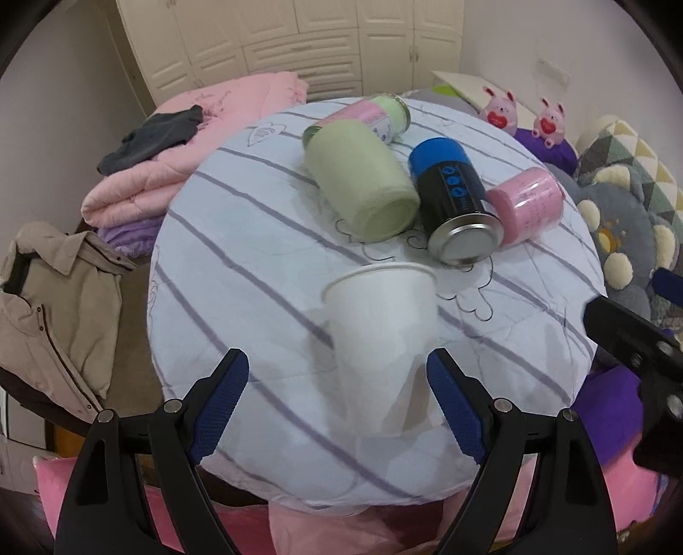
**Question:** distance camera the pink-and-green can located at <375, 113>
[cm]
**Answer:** 25.3 cm

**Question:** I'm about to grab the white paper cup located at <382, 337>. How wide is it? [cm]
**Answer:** 5.4 cm

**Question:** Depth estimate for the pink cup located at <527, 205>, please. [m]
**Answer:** 0.174 m

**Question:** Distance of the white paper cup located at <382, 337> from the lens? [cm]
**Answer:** 12.7 cm

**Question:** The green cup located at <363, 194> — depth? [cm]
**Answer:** 19.1 cm

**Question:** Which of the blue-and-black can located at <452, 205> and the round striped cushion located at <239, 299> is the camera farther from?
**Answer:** the round striped cushion

